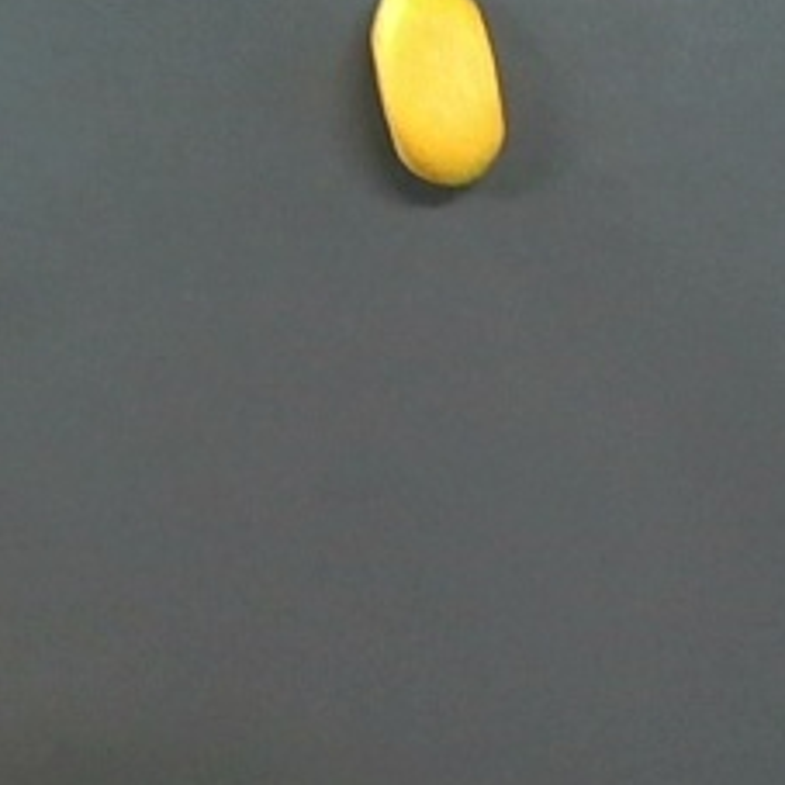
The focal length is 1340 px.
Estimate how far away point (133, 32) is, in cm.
55.1
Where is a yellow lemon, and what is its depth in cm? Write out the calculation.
Location: (427, 32)
Edge pixels: (377, 86), (497, 66)
Span in the image = √((497 − 377)² + (86 − 66)²) = 122 px
Actual span ≈ 5.0 cm
Depth = focal length × actual span / span in the image = 1340 × 5.0 / 122 = 54.9 cm
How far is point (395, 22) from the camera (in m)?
0.52
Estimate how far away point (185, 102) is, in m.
0.56
